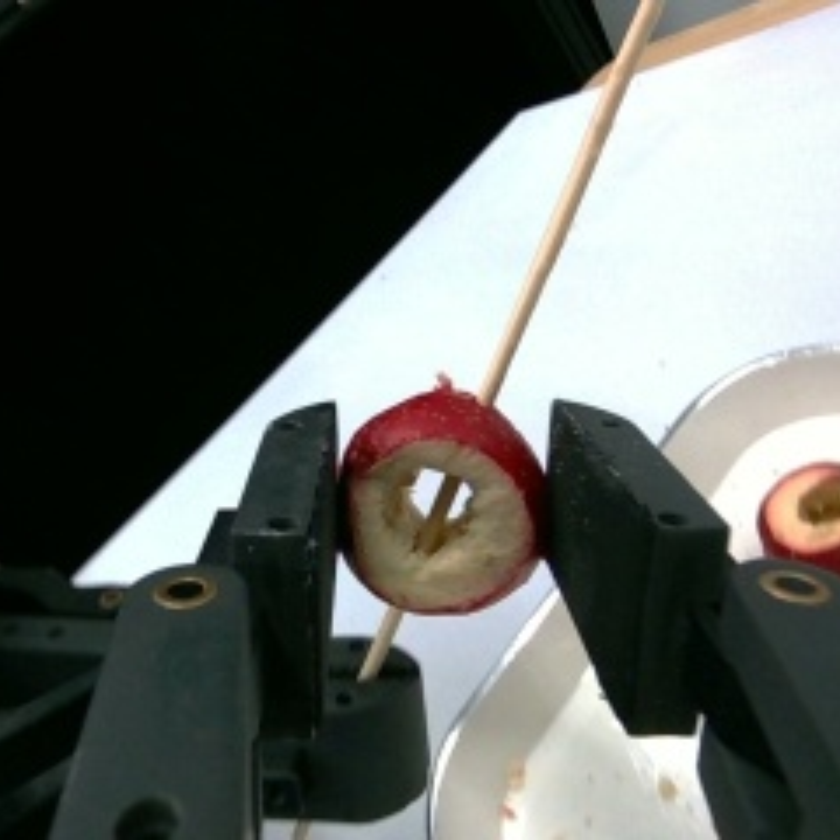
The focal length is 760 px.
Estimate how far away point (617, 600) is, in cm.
7.6
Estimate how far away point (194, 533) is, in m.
0.40
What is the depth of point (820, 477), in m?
0.15
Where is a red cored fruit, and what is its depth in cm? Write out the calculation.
Position in the image: (439, 432)
Opposite edges: (344, 495), (544, 495)
Size in the image = 544 − 344 = 200 px
True size ≈ 2.3 cm
Distance = focal length × true size ÷ size in the image = 760 × 2.3 ÷ 200 = 8.7 cm
